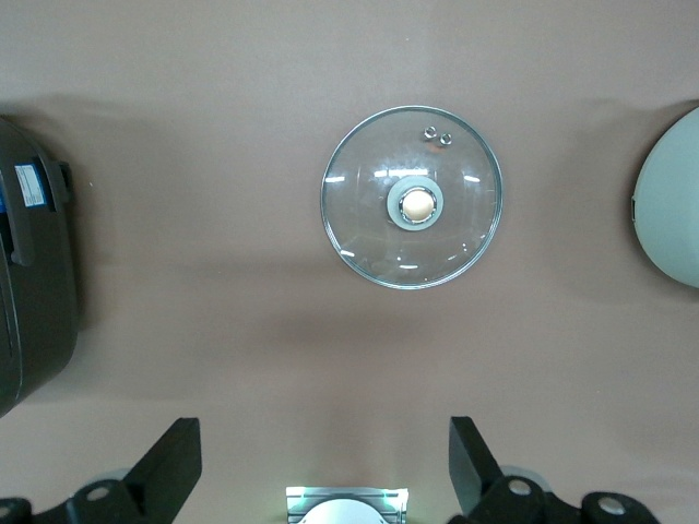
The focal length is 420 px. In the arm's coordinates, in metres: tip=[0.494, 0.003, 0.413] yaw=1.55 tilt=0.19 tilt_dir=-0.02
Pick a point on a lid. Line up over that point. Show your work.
Lid: pixel (411, 193)
Where the gripper would land: (344, 226)
Gap right in the picture ≈ 0.084 m
Gap up in the picture ≈ 0.045 m
Picture right, in the arm's axes = (cos(yaw), sin(yaw)) = (cos(1.55), sin(1.55)) = (0.021, 1.000)
Picture up, in the arm's axes = (-sin(yaw), cos(yaw)) = (-1.000, 0.021)
Move = gap right × picture right + gap up × picture up = 0.084 × (0.021, 1.000) + 0.045 × (-1.000, 0.021) = (-0.043, 0.085) m
New position = tip + move = (0.494, 0.003) + (-0.043, 0.085) = (0.451, 0.088) m
Distance to move = √((-0.043)² + 0.085²) = 0.095 m
Lined up already (within 0.02 m)? 0.095 ≥ 0.02, so no
